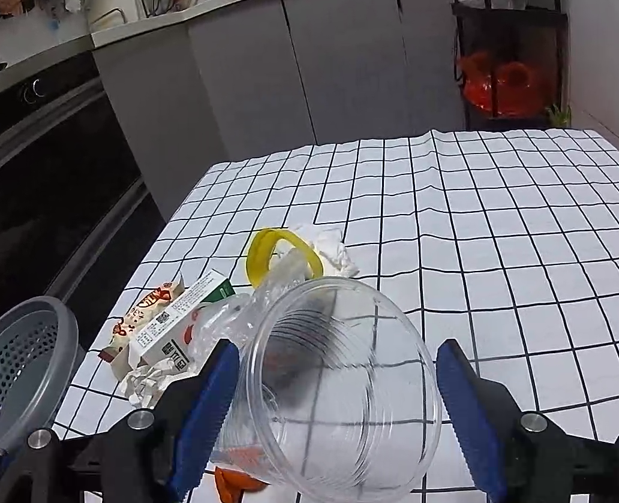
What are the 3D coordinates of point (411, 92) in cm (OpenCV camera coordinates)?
(33.5, -53.9, 112.3)

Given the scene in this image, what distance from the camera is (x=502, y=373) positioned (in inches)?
8.82

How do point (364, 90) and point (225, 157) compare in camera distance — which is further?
point (225, 157)

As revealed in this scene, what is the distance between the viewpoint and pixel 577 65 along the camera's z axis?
0.59 metres

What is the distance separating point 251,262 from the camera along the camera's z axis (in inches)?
13.07

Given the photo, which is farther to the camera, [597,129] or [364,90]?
[364,90]

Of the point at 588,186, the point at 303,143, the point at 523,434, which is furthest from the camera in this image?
the point at 303,143

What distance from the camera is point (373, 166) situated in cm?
50.4

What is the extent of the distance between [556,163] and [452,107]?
2.676ft

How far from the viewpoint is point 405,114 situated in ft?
3.87

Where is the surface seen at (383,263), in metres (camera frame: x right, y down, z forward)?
(0.070, 0.011, 0.343)

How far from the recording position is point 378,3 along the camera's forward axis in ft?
3.12

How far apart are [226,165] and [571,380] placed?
0.60 meters

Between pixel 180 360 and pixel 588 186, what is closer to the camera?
pixel 180 360

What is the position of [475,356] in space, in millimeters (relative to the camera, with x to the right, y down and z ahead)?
(121, 77, 242)

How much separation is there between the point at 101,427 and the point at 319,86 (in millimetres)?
1175

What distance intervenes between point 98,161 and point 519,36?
4.064ft

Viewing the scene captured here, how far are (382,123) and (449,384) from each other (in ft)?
4.07

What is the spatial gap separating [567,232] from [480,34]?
95.2cm

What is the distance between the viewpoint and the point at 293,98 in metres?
1.21

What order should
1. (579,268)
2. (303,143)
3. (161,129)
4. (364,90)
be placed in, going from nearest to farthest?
1. (579,268)
2. (161,129)
3. (364,90)
4. (303,143)

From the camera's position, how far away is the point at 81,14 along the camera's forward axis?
114.9 cm

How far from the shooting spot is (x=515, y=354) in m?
0.23
